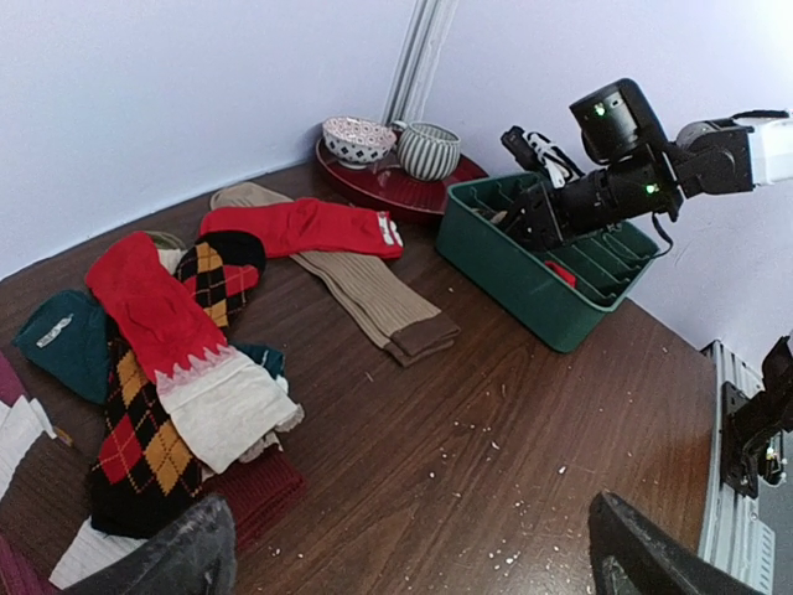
Operator: I need the distance between the fingertips and the cloth near (62, 337). I need it in centimetres. Round it. Digits only.
Robot: 34
Operator: Depth to the red sock near (306, 223), please. I need it in centimetres. Round it. Digits only.
Robot: 45
Operator: How much left-right adjustment before the fingers are lined up with the red sock near (306, 223), in centimetres? Round it. Digits only. Count left as positive.
Robot: 12
